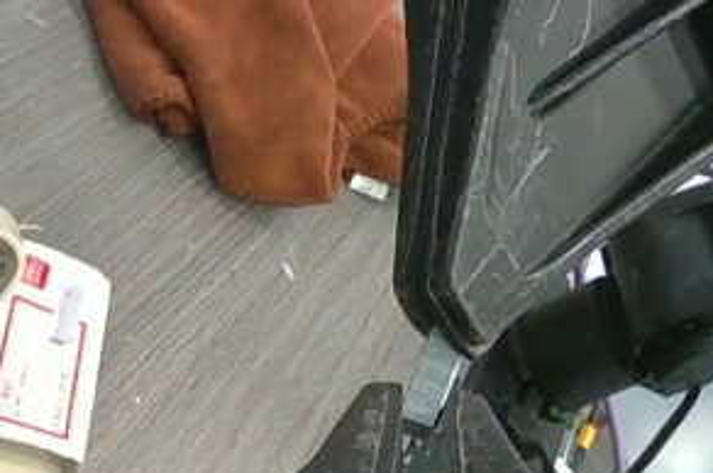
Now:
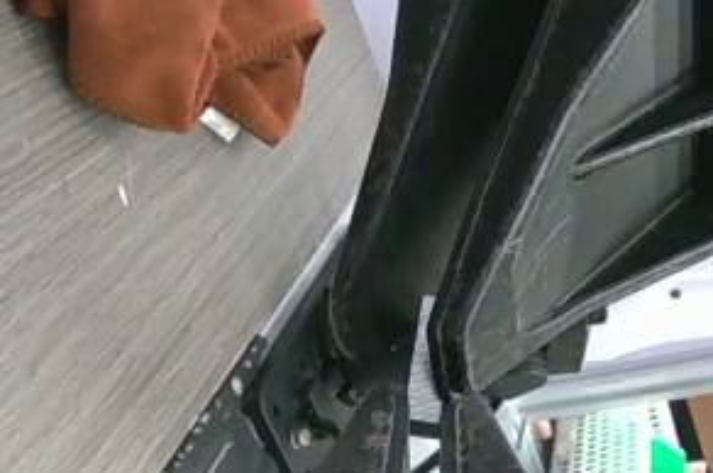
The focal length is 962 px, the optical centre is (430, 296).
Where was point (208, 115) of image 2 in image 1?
[356, 181]
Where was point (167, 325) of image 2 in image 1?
[353, 380]
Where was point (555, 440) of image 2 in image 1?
out of view
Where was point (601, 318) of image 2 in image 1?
out of view
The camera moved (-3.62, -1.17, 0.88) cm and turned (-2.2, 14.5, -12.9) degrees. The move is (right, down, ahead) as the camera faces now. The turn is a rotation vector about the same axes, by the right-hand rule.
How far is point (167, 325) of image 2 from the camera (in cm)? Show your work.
Same point in image 1: (353, 380)
Lens distortion: small
Without the rotation = (353, 380) rotated by (2.2, -14.5, 12.9) degrees = (86, 298)
Parallax in x = 86 − 167 = -81 px
Pixels from centre = 86 − 430 = -344 px
Depth = (focal length × move right − pixels from centre × move ahead) / parallax = (962 × (-3.62) − (-344) × 0.88) / (-81) = (-3482.44 − (-302.72)) / (-81) = -3179.72 / (-81) = 39.3 cm
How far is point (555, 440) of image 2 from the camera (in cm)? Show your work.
Same point in image 1: out of view, so can't triangulate
Depth ≈ 95.8 cm
